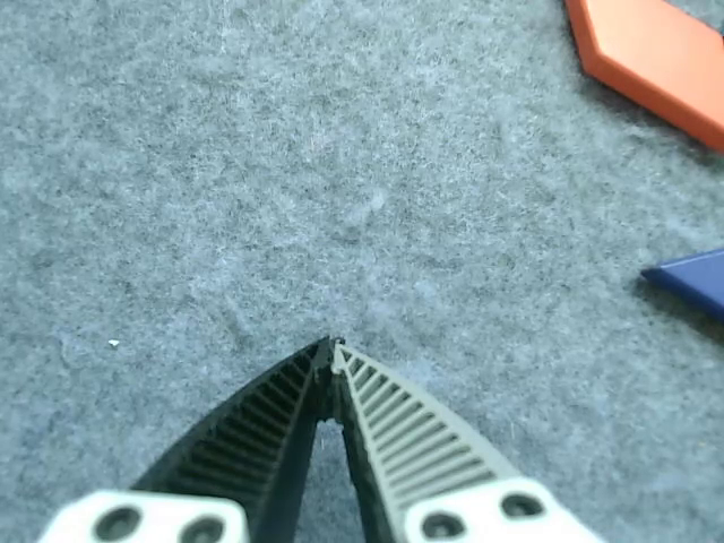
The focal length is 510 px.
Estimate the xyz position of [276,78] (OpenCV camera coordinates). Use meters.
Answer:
(-0.032, -0.071, 0.184)

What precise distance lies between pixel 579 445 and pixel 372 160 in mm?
114

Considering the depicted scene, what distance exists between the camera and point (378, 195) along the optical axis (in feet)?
0.575

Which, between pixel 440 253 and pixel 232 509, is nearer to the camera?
pixel 232 509

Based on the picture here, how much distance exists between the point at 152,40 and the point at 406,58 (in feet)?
0.305

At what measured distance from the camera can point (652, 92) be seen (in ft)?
0.570

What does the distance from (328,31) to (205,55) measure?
0.150 feet

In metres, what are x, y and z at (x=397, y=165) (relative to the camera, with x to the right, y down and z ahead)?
(0.011, -0.039, 0.178)

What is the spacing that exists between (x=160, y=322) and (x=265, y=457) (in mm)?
88

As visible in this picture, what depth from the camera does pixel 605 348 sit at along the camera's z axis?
0.163 metres

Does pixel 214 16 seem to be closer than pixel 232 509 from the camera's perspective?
No

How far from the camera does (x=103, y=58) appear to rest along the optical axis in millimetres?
185

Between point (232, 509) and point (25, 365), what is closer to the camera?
point (232, 509)

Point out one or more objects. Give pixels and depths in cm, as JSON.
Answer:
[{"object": "orange parallelogram", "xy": [656, 58], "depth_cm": 17.6}]

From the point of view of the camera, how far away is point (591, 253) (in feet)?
0.559

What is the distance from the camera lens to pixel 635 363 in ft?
0.529

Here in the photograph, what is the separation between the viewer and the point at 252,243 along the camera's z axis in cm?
17.1

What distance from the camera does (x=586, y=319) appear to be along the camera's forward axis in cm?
16.5
